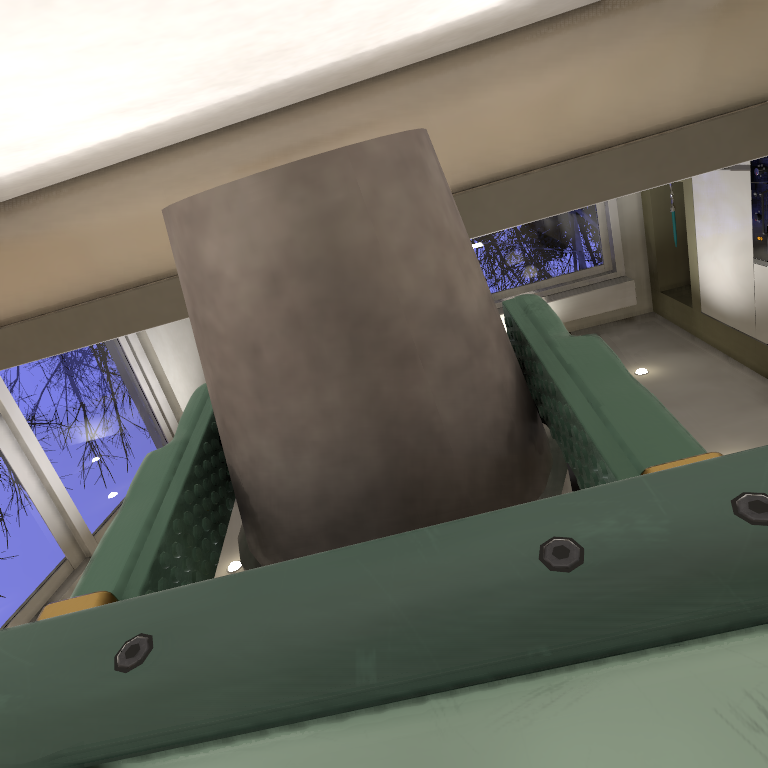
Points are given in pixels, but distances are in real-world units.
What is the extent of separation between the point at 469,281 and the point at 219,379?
0.176 feet

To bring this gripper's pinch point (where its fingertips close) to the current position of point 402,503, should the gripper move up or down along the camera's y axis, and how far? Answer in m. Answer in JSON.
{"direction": "down", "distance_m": 0.027}

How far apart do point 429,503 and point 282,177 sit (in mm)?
64

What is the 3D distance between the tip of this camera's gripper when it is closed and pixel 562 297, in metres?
4.330

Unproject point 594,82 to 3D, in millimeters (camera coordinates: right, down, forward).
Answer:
(164, -235, 414)

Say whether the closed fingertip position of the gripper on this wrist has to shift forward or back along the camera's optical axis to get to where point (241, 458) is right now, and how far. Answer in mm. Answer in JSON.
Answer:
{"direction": "back", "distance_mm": 42}

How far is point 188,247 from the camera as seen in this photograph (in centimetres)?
9.9

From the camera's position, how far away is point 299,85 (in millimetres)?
370

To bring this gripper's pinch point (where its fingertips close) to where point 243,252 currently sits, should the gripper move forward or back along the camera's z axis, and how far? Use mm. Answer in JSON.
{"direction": "back", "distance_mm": 61}

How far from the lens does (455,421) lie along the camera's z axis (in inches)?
3.99

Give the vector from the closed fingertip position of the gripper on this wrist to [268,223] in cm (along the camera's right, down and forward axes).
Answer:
(-1.6, -2.3, -6.3)

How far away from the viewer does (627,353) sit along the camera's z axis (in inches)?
147.77

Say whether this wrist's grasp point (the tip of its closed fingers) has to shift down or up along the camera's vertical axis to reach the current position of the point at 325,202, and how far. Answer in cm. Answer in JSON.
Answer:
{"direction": "up", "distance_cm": 2.6}

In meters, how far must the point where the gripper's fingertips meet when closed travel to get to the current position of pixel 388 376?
0.057

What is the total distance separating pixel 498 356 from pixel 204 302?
0.060m

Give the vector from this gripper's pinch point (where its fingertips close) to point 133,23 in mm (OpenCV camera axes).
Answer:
(-86, -126, 39)

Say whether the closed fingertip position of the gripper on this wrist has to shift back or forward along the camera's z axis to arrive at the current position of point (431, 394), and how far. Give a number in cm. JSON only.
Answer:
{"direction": "back", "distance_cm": 5.4}

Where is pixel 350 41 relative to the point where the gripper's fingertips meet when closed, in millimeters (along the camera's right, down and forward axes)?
(-15, -189, 147)

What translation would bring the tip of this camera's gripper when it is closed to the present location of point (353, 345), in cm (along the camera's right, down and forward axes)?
(-0.2, -0.3, -5.9)

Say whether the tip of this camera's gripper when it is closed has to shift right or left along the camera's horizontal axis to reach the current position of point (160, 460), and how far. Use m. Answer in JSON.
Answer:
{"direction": "left", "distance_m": 0.047}
